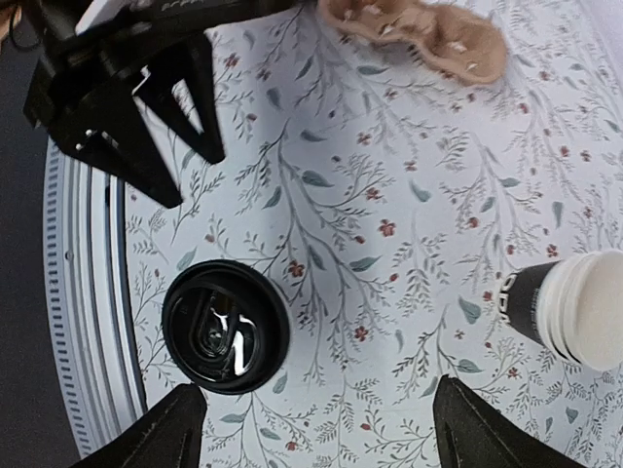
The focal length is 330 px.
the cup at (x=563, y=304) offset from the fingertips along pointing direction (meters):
0.080
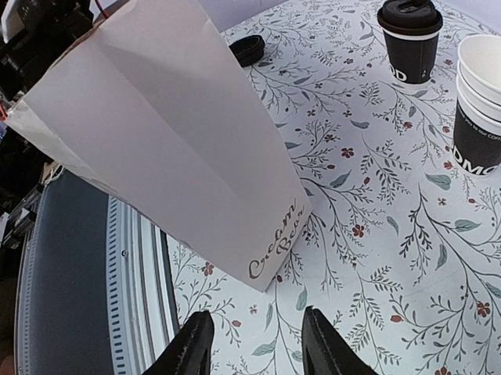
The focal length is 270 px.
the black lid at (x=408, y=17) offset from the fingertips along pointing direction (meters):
0.234
